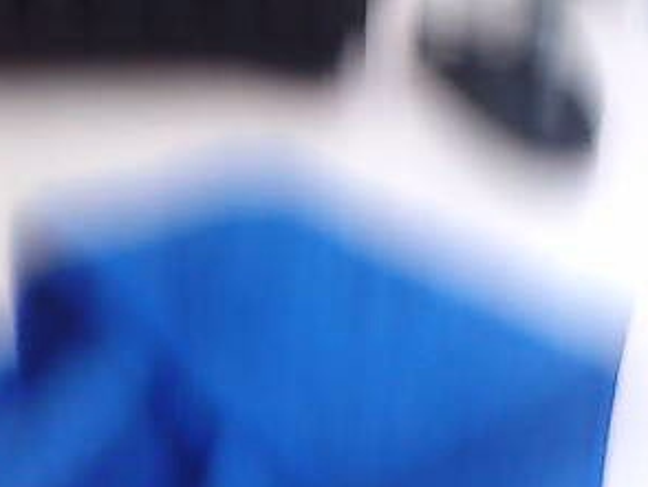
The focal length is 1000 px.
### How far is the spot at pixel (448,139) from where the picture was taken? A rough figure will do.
46 centimeters

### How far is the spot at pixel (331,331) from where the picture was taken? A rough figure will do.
31 centimeters

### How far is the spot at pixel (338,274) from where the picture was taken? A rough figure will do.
32 centimeters

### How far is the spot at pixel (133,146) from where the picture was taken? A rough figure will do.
42 centimeters

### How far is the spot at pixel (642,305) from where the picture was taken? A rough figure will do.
39 centimeters

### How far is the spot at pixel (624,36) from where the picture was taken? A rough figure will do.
58 centimeters

